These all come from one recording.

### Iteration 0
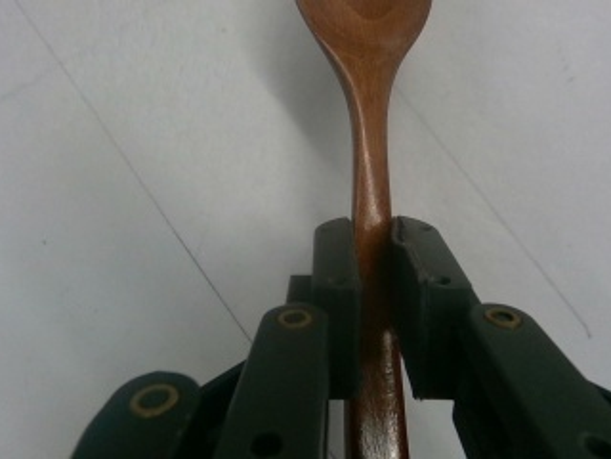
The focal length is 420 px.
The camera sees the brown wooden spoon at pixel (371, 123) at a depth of 4.0 inches.
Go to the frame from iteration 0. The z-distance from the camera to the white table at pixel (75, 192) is 5.9 inches.

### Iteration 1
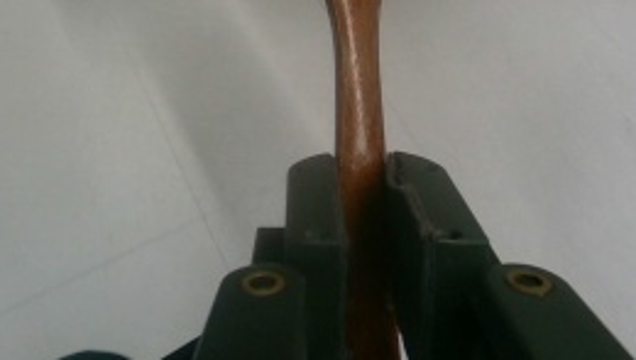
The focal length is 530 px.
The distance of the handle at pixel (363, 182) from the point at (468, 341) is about 1.3 inches.
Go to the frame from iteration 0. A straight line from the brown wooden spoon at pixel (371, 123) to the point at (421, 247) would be 1.4 inches long.
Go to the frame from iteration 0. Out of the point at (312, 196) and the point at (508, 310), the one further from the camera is the point at (312, 196).
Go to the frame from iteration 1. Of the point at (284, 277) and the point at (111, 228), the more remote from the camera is the point at (111, 228).
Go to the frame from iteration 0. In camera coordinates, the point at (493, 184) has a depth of 5.7 inches.
